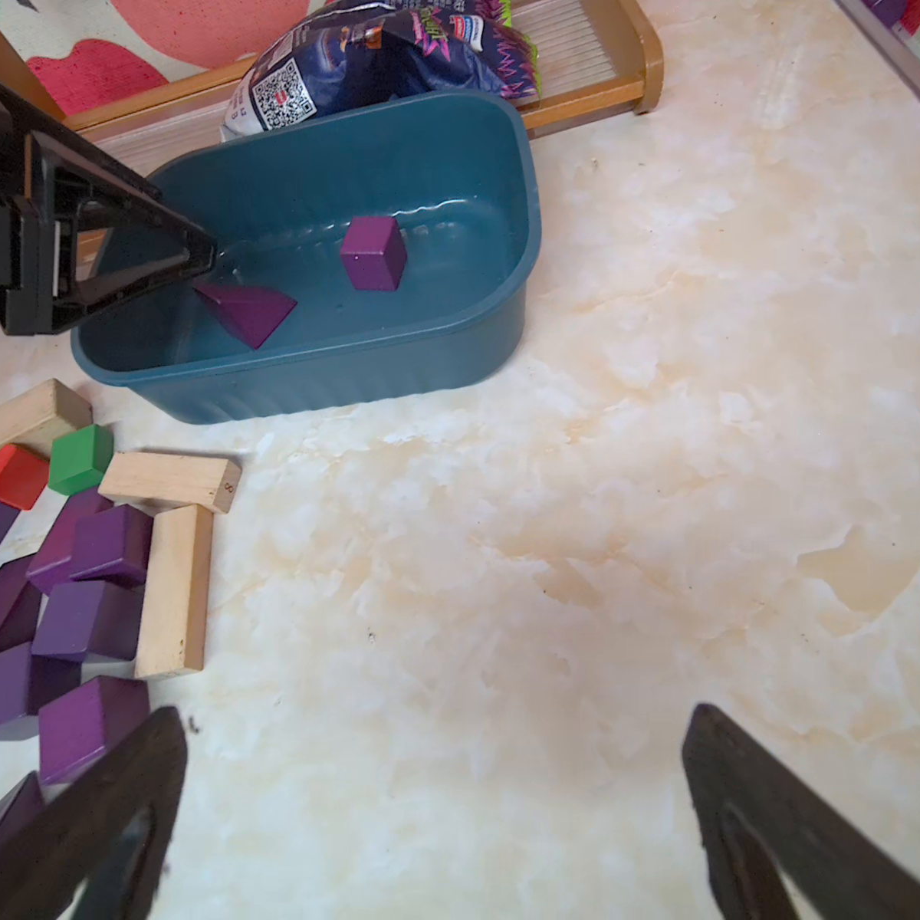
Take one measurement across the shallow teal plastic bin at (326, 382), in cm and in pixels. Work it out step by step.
Real span ≈ 16.8 cm
Edge pixels: (282, 128), (326, 407)
Span in the image = sqrt((326 - 282)^2 + (407 - 128)^2) = 282 px
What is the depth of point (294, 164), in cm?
32.5
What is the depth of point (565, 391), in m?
0.27
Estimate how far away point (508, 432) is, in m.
0.26
